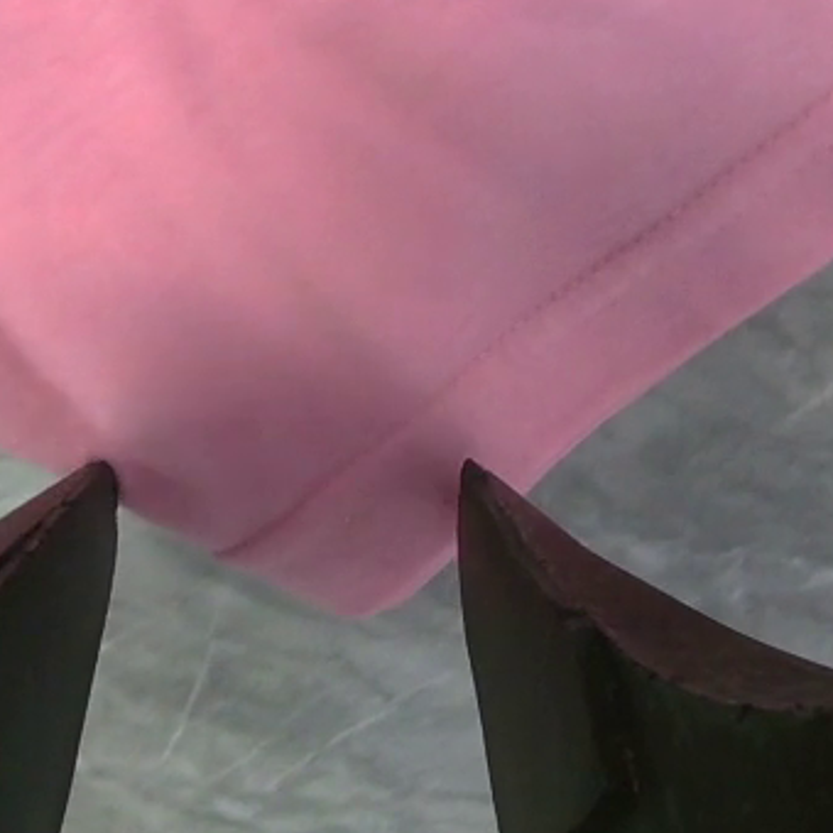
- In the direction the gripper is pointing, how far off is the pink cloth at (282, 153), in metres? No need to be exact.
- 0.03 m.
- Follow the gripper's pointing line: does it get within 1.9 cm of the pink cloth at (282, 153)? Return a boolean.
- False
